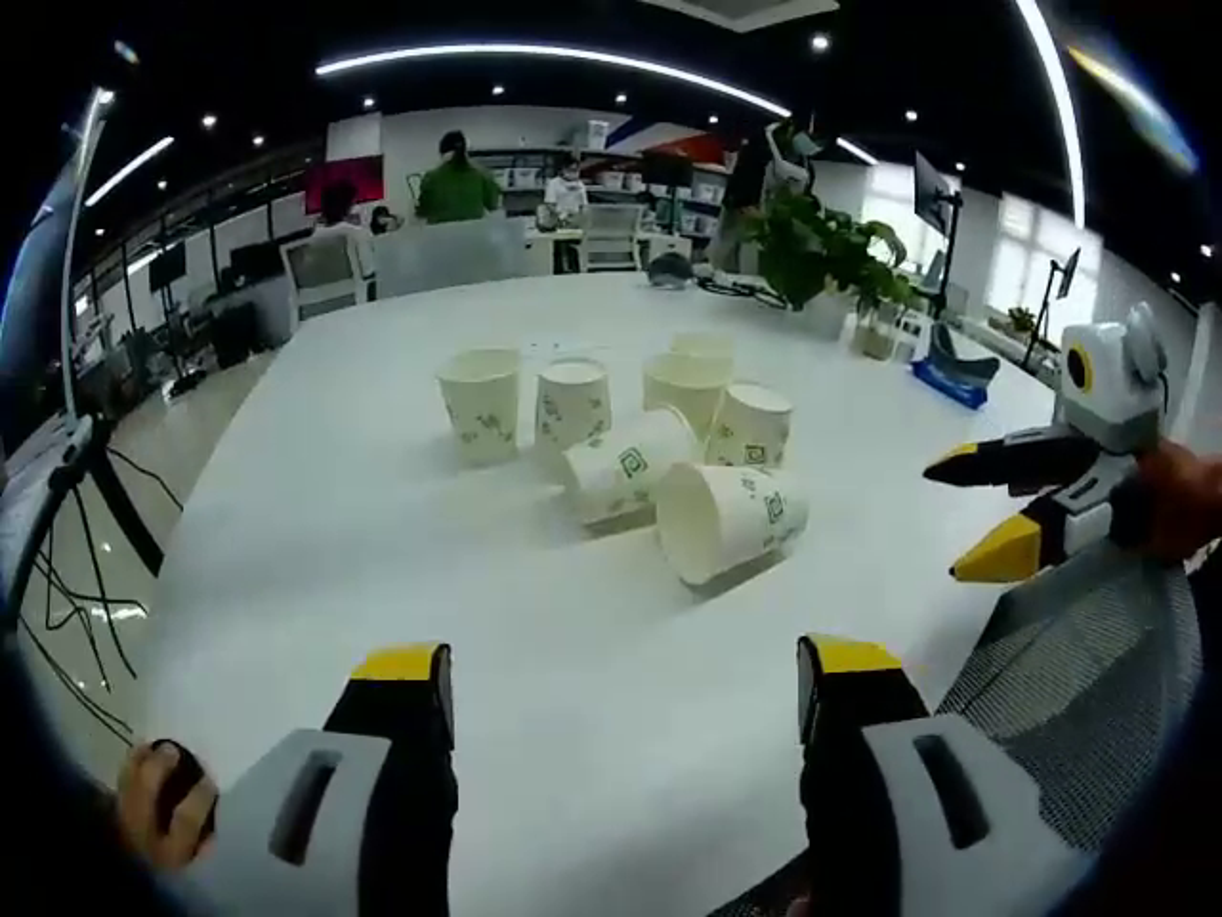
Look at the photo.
Reading the photo as a north-up map, which of the potted plant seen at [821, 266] or the paper cup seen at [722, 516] would you reach first when walking in from its southern edge?
Answer: The paper cup.
If this image were projected onto a see-through screen, is the potted plant on the right or left for viewers on the projector's side?
Answer: Right.
If I poke the potted plant on its right side, will it slide toward the centre of the photo?
Answer: Yes.
In a depth map from this camera where larger values mean farther, would the paper cup have a larger value than the potted plant?
Answer: No.
